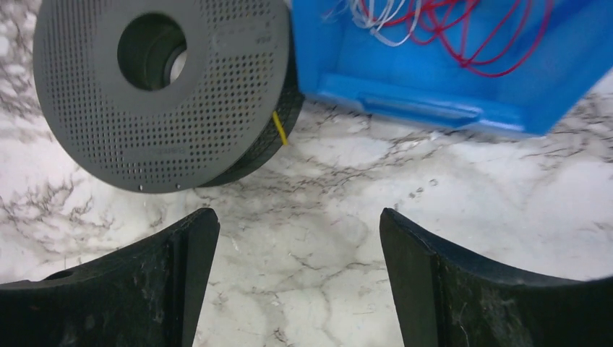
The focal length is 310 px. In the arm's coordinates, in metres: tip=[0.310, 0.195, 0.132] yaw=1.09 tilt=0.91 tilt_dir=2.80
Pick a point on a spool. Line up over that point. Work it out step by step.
Spool: at (156, 131)
Where the gripper would land: (328, 201)
Gap right in the image: about -0.109 m
Gap up in the image: about 0.051 m
Image right, in the arm's axes = (cos(yaw), sin(yaw)) = (cos(1.09), sin(1.09)) = (0.462, 0.887)
Image up, in the arm's axes = (-sin(yaw), cos(yaw)) = (-0.887, 0.462)
Move = gap right * image right + gap up * image up = -0.109 * (0.462, 0.887) + 0.051 * (-0.887, 0.462) = (-0.096, -0.073) m
Target = tip + move = (0.310, 0.195) + (-0.096, -0.073) = (0.214, 0.122) m
Length of the move = sqrt((-0.096)^2 + (-0.073)^2) = 0.121 m
Lined up before moving (within 0.02 m)? 0.121 >= 0.02, so no
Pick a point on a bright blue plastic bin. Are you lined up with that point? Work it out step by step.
Bright blue plastic bin: at (512, 111)
Where the gripper would land: (328, 201)
Gap right in the image: about 0.118 m
Gap up in the image: about 0.056 m
Image right, in the arm's axes = (cos(yaw), sin(yaw)) = (cos(1.09), sin(1.09)) = (0.462, 0.887)
Image up, in the arm's axes = (-sin(yaw), cos(yaw)) = (-0.887, 0.462)
Move = gap right * image right + gap up * image up = 0.118 * (0.462, 0.887) + 0.056 * (-0.887, 0.462) = (0.005, 0.131) m
Target = tip + move = (0.310, 0.195) + (0.005, 0.131) = (0.315, 0.326) m
Length of the move = sqrt(0.005^2 + 0.131^2) = 0.131 m
Lined up (within 0.02 m)? 0.131 >= 0.02, so no
